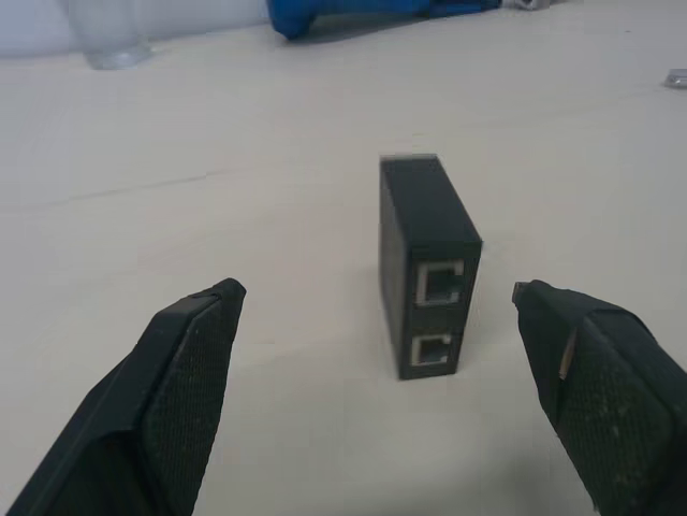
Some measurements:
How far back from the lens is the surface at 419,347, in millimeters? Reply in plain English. From where the picture was taken, the surface at 419,347 is about 123 mm away.
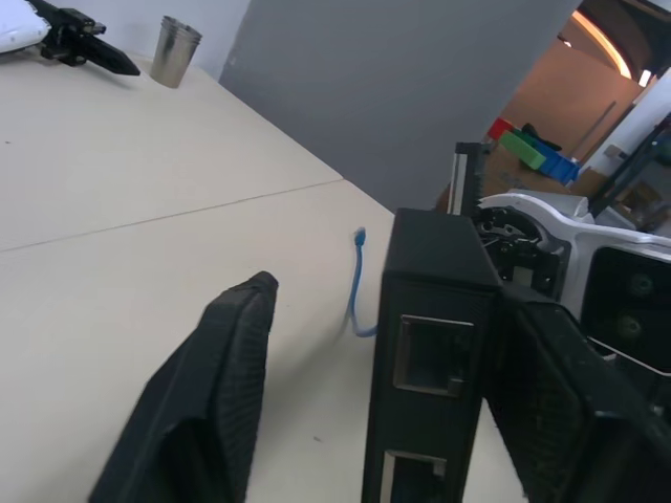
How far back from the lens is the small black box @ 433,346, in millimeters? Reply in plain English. From where the picture was taken, the small black box @ 433,346 is about 78 mm away.
